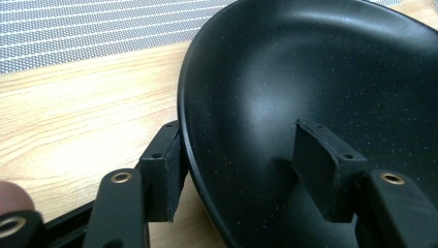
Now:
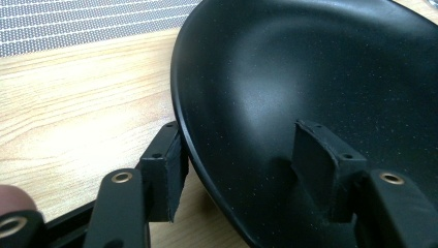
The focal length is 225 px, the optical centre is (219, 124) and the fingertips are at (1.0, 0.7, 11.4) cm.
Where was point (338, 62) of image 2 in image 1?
[351, 80]
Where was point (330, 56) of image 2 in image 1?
[341, 72]
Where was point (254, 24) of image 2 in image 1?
[263, 40]
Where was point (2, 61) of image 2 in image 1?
[11, 76]
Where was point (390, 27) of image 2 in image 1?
[405, 43]
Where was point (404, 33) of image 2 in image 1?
[419, 49]
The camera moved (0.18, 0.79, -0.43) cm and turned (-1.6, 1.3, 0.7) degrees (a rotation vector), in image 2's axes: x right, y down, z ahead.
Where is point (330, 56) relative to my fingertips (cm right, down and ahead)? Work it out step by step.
In image 1: (341, 72)
Lens distortion: small
Corrected for the turn = (341, 72) rotated by (1.6, -1.3, -0.7) degrees = (335, 65)
Parallax in y = 65 − 56 = 9 px, too small to triangulate
Estimated depth ≈ 18.1 cm
Right of the camera = (x − centre x) × depth / focal length = (330 − 219) × 18.1 / 225 = 8.9 cm
Down from the camera = (y − centre y) × depth / focal length = (56 − 124) × 18.1 / 225 = -5.5 cm
Offset = (right, down, depth) − fingertips = (8.9, -5.5, 18.1) − (1.0, 0.7, 11.4) = (7.9, -6.2, 6.7) cm
Between the fingers? no
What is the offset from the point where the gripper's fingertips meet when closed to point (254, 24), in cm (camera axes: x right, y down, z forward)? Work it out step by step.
In image 1: (263, 40)
Lens distortion: small
Corrected for the turn = (263, 40) rotated by (1.6, -1.3, -0.7) degrees = (257, 33)
Parallax in y = 33 − 24 = 9 px, too small to triangulate
Estimated depth ≈ 16.5 cm
Right of the camera = (x − centre x) × depth / focal length = (254 − 219) × 16.5 / 225 = 2.6 cm
Down from the camera = (y − centre y) × depth / focal length = (24 − 124) × 16.5 / 225 = -7.3 cm
Offset = (right, down, depth) − fingertips = (2.6, -7.3, 16.5) − (1.0, 0.7, 11.4) = (1.6, -8.0, 5.1) cm
Between the fingers? no
